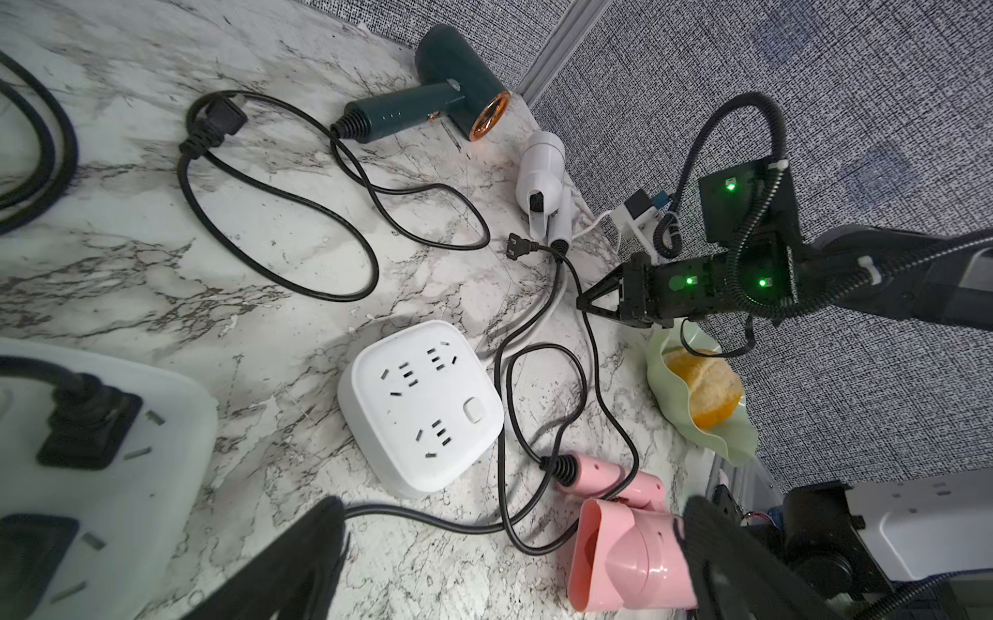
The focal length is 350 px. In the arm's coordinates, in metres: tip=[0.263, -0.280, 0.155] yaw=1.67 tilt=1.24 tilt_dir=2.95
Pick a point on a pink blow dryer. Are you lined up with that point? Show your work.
Pink blow dryer: pixel (629, 571)
Going straight down, the gripper lands at: (335, 558)
Gap right in the picture ≈ 0.190 m
Gap up in the picture ≈ -0.001 m
Picture right, in the arm's axes = (cos(yaw), sin(yaw)) = (cos(1.67), sin(1.67)) = (-0.099, 0.995)
Picture up, in the arm's axes = (-sin(yaw), cos(yaw)) = (-0.995, -0.099)
Move = gap right × picture right + gap up × picture up = 0.190 × (-0.099, 0.995) + (-0.001) × (-0.995, -0.099) = (-0.018, 0.189) m
Target = tip + move = (0.263, -0.280) + (-0.018, 0.189) = (0.245, -0.091) m
Length of the move = √((-0.018)² + 0.189²) = 0.190 m
Lined up (within 0.02 m)? 0.190 ≥ 0.02, so no
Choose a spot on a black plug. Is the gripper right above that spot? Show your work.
Black plug: pixel (222, 119)
Going straight down, the gripper lands at: (335, 558)
Gap right in the picture ≈ -0.147 m
Gap up in the picture ≈ 0.221 m
Picture right, in the arm's axes = (cos(yaw), sin(yaw)) = (cos(1.67), sin(1.67)) = (-0.099, 0.995)
Picture up, in the arm's axes = (-sin(yaw), cos(yaw)) = (-0.995, -0.099)
Move = gap right × picture right + gap up × picture up = -0.147 × (-0.099, 0.995) + 0.221 × (-0.995, -0.099) = (-0.205, -0.168) m
Target = tip + move = (0.263, -0.280) + (-0.205, -0.168) = (0.058, -0.448) m
Length of the move = √((-0.205)² + (-0.168)²) = 0.265 m
Lined up (within 0.02 m)? 0.265 ≥ 0.02, so no
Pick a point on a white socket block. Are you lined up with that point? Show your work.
White socket block: pixel (419, 399)
Going straight down, the gripper lands at: (335, 558)
Gap right in the picture ≈ 0.020 m
Gap up in the picture ≈ 0.078 m
Picture right, in the arm's axes = (cos(yaw), sin(yaw)) = (cos(1.67), sin(1.67)) = (-0.099, 0.995)
Picture up, in the arm's axes = (-sin(yaw), cos(yaw)) = (-0.995, -0.099)
Move = gap right × picture right + gap up × picture up = 0.020 × (-0.099, 0.995) + 0.078 × (-0.995, -0.099) = (-0.080, 0.012) m
Target = tip + move = (0.263, -0.280) + (-0.080, 0.012) = (0.183, -0.268) m
Length of the move = √((-0.080)² + 0.012²) = 0.081 m
Lined up (within 0.02 m)? 0.081 ≥ 0.02, so no
